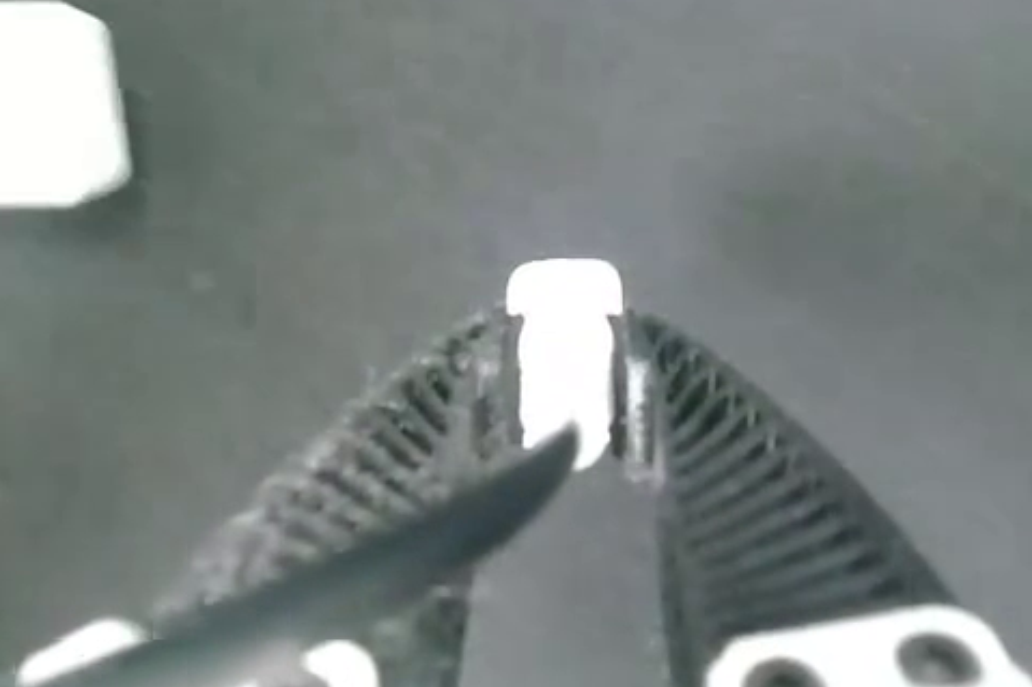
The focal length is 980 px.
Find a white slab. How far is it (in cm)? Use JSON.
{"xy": [22, 106], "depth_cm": 16.8}
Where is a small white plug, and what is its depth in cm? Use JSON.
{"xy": [563, 309], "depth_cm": 12.6}
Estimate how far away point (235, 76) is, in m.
0.170
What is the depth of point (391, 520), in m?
0.091
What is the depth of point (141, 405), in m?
0.186
